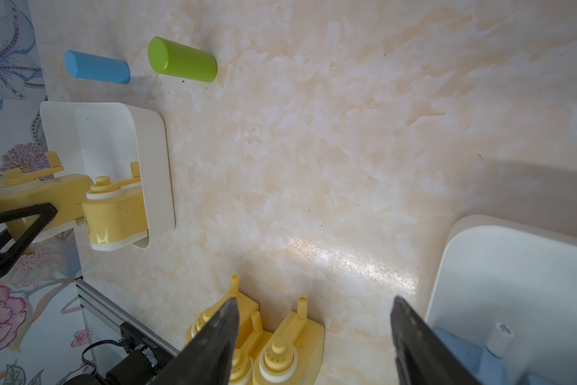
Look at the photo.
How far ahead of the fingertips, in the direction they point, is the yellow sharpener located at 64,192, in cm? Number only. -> 17.9
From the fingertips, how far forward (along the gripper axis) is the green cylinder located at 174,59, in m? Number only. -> 0.176
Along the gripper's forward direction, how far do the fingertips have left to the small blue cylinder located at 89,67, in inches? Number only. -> 9.8
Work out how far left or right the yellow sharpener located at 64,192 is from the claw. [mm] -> left 310
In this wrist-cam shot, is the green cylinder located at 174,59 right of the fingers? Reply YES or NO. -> NO
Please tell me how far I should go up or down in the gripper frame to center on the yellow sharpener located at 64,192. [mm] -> down 44
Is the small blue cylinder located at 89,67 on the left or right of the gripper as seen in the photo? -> left
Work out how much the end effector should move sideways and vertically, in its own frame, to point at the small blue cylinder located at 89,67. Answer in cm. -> left 28.6, up 8.5
